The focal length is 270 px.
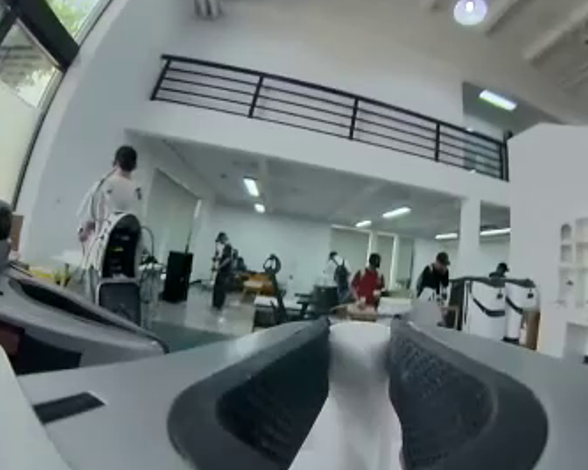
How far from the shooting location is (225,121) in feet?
10.946

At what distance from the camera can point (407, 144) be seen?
3635 millimetres

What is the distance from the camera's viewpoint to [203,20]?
357.3 cm

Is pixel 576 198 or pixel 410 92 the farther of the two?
pixel 410 92

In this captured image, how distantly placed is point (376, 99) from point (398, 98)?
37.9 cm

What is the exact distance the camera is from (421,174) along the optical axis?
11.213 ft

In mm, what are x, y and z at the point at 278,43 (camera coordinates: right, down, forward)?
(-390, -2941, 3601)

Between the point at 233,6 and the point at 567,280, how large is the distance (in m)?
6.458

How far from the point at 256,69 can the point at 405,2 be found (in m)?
3.182

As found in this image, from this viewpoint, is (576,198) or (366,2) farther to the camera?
(366,2)

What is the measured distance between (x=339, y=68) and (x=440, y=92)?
1.822 metres

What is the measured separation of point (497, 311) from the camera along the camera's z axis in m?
2.595

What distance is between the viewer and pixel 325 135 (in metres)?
3.380

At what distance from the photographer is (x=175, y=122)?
332.9 centimetres

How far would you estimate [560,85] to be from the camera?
11.797 ft

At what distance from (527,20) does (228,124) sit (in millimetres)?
5742

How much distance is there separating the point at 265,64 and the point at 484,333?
15.602 ft

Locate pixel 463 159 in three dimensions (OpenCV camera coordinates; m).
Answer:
(2.792, -1.220, 3.713)

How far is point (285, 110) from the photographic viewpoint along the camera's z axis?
3596 mm

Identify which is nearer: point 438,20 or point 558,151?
point 558,151

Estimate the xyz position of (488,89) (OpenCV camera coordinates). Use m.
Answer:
(3.674, -2.814, 3.765)
